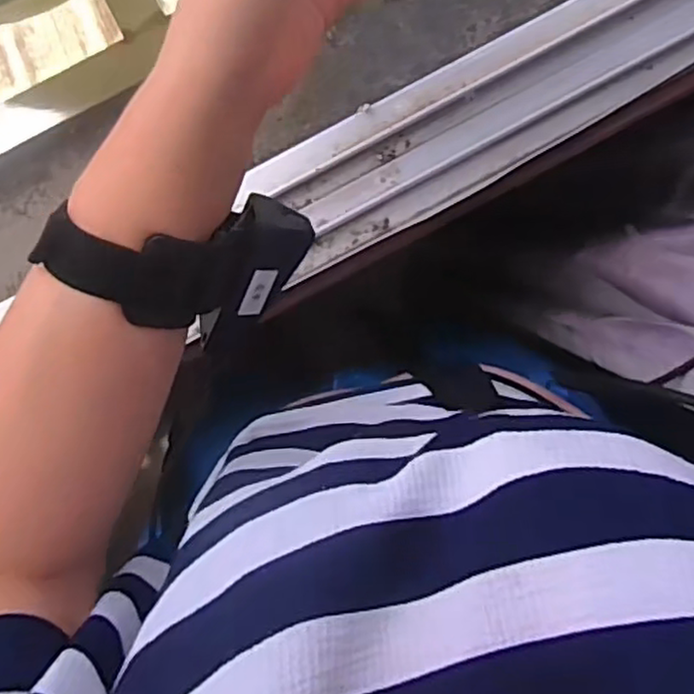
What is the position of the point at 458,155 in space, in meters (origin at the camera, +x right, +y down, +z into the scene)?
(0.068, -0.121, 0.406)

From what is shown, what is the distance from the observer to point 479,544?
226 millimetres

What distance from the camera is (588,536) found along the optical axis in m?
0.22

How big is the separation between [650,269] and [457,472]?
0.39 m

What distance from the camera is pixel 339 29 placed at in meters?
0.43

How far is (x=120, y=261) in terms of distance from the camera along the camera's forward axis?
0.24 m

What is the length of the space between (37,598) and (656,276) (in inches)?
18.91

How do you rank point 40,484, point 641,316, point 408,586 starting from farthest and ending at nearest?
point 641,316 > point 40,484 > point 408,586

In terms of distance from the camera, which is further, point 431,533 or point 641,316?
point 641,316

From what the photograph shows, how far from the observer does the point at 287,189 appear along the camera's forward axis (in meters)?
0.39

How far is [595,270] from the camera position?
61.0cm

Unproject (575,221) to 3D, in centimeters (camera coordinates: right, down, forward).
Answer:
(25.3, -15.2, 76.8)

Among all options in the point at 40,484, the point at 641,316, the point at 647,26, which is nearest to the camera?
the point at 40,484

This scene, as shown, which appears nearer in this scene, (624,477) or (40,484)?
(624,477)

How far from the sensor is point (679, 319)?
53.6 cm

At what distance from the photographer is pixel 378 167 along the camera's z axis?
15.88 inches

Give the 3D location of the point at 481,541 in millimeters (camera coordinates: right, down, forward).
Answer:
(38, 52, 226)

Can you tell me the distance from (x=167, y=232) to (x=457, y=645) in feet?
0.51

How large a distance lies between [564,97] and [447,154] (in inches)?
3.03

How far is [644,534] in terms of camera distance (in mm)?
222

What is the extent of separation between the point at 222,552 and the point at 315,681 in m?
0.05

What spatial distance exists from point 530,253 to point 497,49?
0.40 meters
